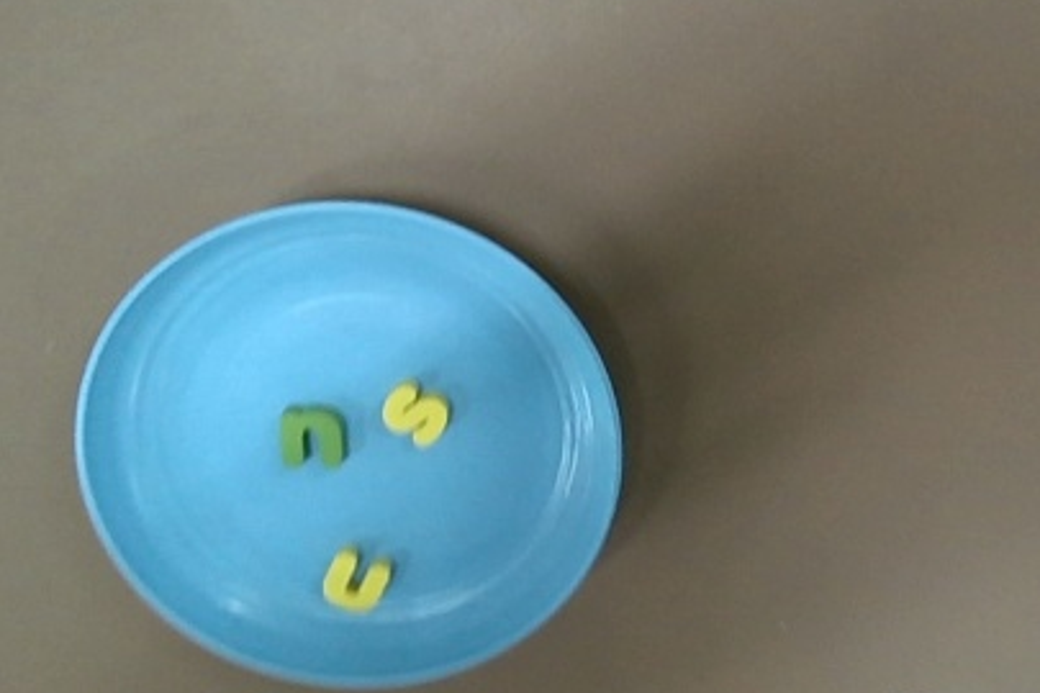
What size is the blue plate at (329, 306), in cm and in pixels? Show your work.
Actual size ≈ 19.7 cm
Edge pixels: (78, 445), (620, 445)
Apparent size = 620 - 78 = 542 px
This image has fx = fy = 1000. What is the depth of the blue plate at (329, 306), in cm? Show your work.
Distance = focal length * actual size / apparent size = 1000 * 19.7 / 542 = 36.3 cm
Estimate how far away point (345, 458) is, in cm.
38.8
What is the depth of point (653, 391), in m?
0.40
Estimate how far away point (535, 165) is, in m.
0.37
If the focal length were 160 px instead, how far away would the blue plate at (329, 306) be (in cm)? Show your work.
Distance = focal length * actual size / apparent size = 160 * 19.7 / 542 = 5.8 cm
